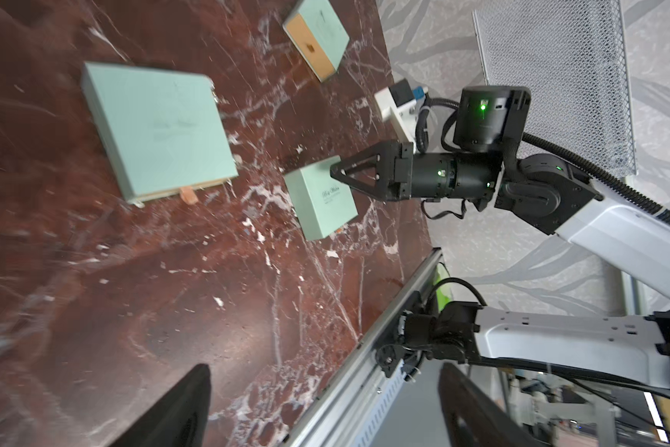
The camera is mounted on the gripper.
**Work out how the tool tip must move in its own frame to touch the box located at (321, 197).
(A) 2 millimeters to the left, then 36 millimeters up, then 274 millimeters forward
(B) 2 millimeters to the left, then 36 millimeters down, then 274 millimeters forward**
B

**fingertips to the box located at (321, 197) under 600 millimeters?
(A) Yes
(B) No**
A

